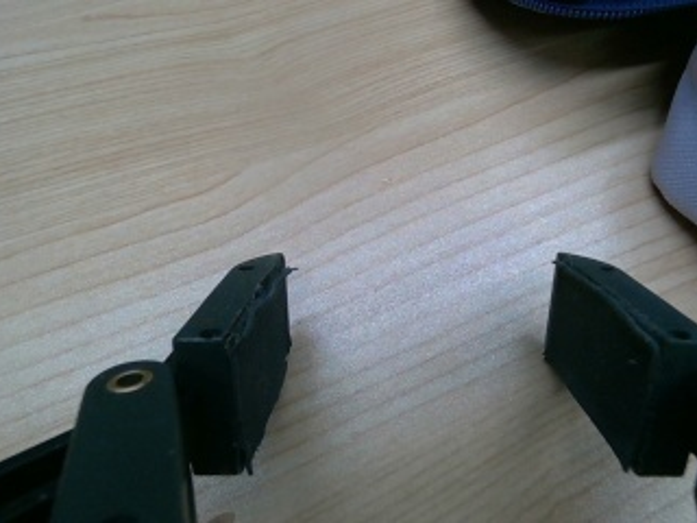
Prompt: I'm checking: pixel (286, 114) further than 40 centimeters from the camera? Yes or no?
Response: no

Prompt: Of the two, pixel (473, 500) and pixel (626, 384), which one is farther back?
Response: pixel (473, 500)

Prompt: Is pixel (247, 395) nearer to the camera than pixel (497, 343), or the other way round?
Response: pixel (247, 395)

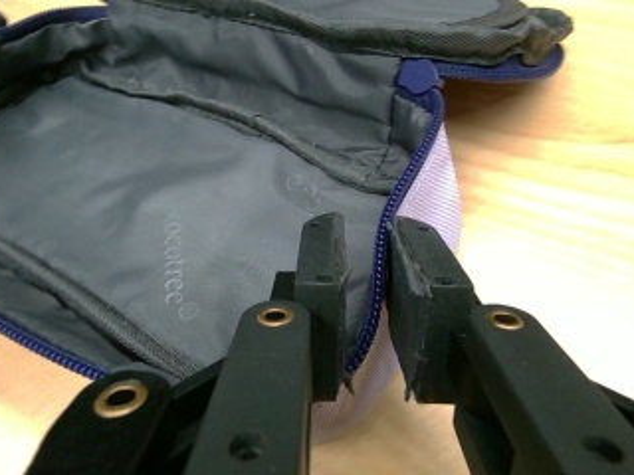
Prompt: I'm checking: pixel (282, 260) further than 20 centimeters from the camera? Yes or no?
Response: no

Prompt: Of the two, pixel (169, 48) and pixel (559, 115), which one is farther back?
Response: pixel (169, 48)

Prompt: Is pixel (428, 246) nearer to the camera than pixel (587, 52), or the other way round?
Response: pixel (428, 246)

